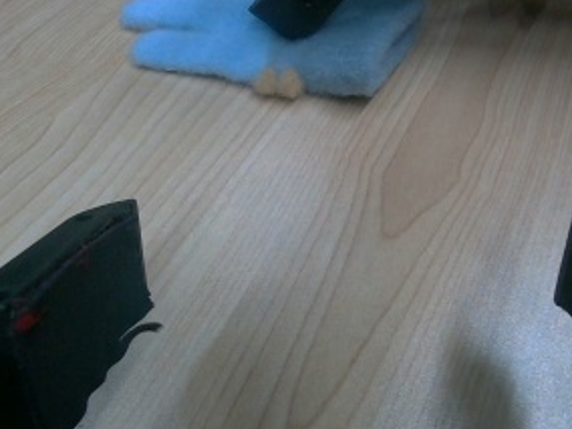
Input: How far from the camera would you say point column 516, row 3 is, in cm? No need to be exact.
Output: Maybe 19 cm.
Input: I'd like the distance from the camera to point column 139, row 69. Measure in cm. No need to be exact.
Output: About 18 cm.
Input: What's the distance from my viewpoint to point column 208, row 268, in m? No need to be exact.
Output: It's 0.13 m away.
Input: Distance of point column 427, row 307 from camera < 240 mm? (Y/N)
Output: Y
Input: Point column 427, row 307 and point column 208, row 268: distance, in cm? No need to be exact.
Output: Around 6 cm, point to point.
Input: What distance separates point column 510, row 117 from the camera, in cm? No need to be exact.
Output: Point column 510, row 117 sits about 15 cm away.
